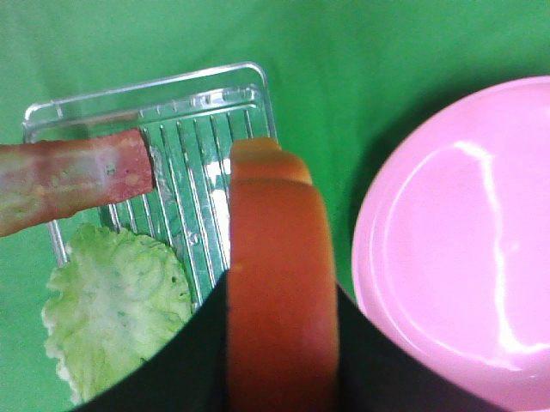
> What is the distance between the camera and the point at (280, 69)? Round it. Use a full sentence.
Relative to the camera, the point at (280, 69) sits at a depth of 10 inches.
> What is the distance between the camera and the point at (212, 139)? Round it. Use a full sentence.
Relative to the camera, the point at (212, 139) sits at a depth of 11 inches.
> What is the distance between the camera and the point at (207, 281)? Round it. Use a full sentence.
Relative to the camera, the point at (207, 281) sits at a depth of 11 inches.
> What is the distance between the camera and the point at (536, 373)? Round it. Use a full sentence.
Relative to the camera, the point at (536, 373) sits at a depth of 11 inches.
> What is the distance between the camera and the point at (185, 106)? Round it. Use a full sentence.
Relative to the camera, the point at (185, 106) sits at a depth of 11 inches.
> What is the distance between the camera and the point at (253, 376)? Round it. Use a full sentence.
Relative to the camera, the point at (253, 376) sits at a depth of 3 inches.
